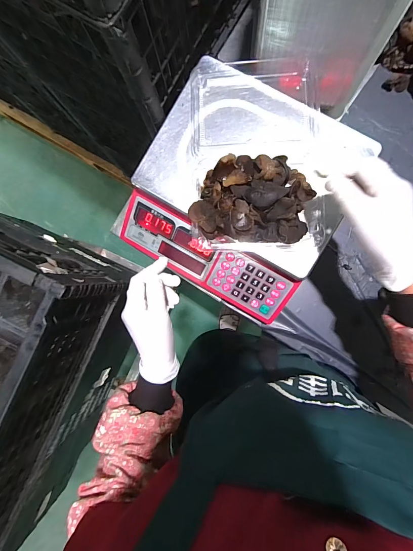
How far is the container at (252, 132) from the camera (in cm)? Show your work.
Edges: (231, 66), (231, 243)
True size ≈ 23.7 cm
Size in the image = 243 − 66 = 177 px
Focal length ≈ 290 px
Distance = focal length × true size / size in the image = 290 × 23.7 / 177 = 38.8 cm
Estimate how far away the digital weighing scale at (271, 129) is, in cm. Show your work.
Edges: (295, 99), (189, 282)
True size ≈ 32.7 cm
Size in the image = √((295 − 189)² + (282 − 99)²) = 211 px
Distance = focal length × true size / size in the image = 290 × 32.7 / 211 = 44.9 cm
